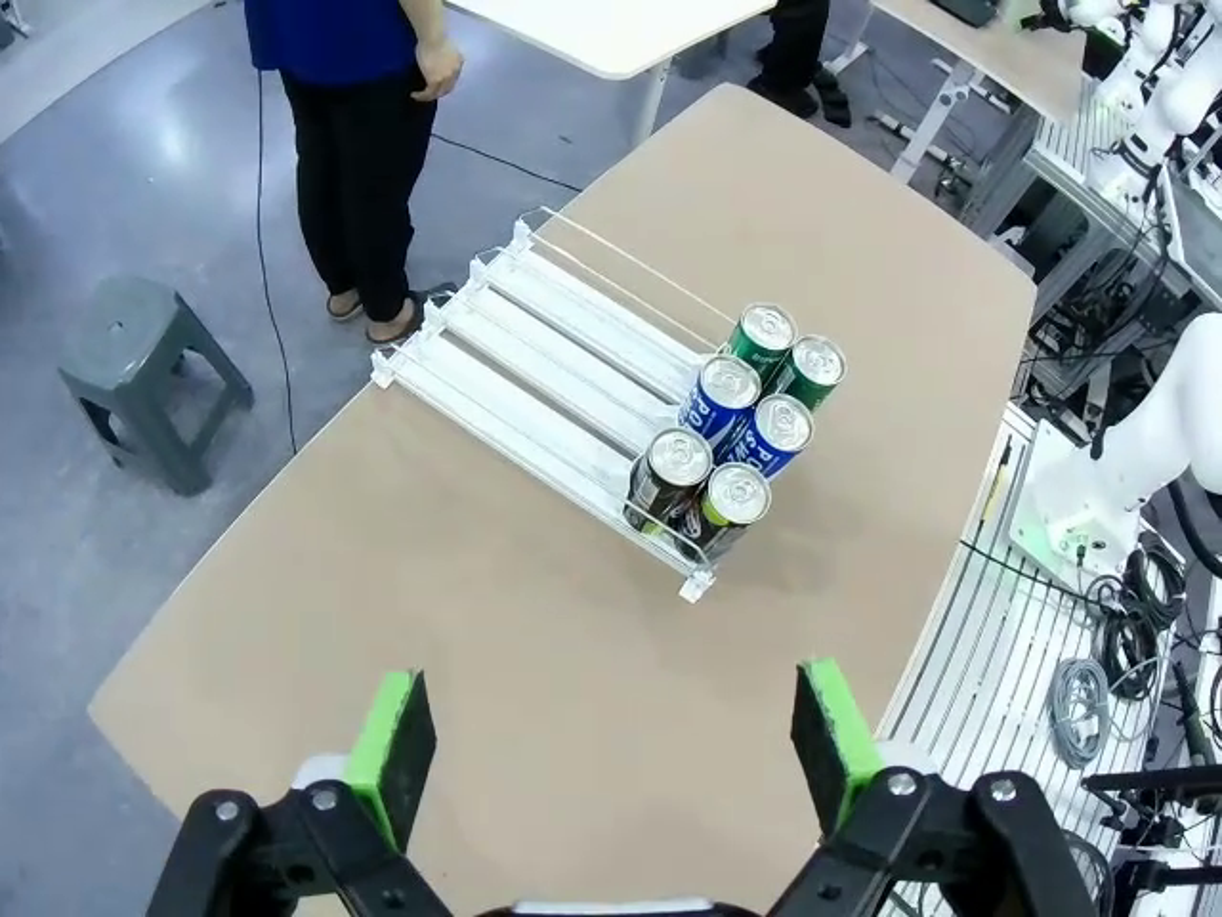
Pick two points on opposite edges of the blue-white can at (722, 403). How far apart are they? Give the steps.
Real span ≈ 4.8 cm
Endpoints: (695, 385), (745, 418)
Apparent span = sqrt((745 - 695)^2 + (418 - 385)^2) = 60 px
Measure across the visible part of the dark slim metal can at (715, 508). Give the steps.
Real span ≈ 4.6 cm
Endpoints: (700, 493), (741, 533)
Apparent span = sqrt((741 - 700)^2 + (533 - 493)^2) = 57 px
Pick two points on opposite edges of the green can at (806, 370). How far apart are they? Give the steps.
Real span ≈ 5.0 cm
Endpoints: (786, 359), (836, 387)
Apparent span = sqrt((836 - 786)^2 + (387 - 359)^2) = 57 px
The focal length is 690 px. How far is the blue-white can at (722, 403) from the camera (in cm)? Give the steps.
Distance from the camera = focal length * real span / apparent span = 690 * 4.8 / 60 = 55.2 cm
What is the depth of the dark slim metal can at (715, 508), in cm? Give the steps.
Distance from the camera = focal length * real span / apparent span = 690 * 4.6 / 57 = 55.7 cm
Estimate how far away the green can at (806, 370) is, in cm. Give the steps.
Distance from the camera = focal length * real span / apparent span = 690 * 5.0 / 57 = 60.5 cm
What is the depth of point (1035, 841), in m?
0.085
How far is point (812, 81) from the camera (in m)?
2.591
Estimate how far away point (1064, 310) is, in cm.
181.8
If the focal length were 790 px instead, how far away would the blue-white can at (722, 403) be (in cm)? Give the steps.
Distance from the camera = focal length * real span / apparent span = 790 * 4.8 / 60 = 63.2 cm
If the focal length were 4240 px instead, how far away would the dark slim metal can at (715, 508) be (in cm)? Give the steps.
Distance from the camera = focal length * real span / apparent span = 4240 * 4.6 / 57 = 342.2 cm
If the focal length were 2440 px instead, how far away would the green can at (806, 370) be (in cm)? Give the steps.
Distance from the camera = focal length * real span / apparent span = 2440 * 5.0 / 57 = 214.0 cm
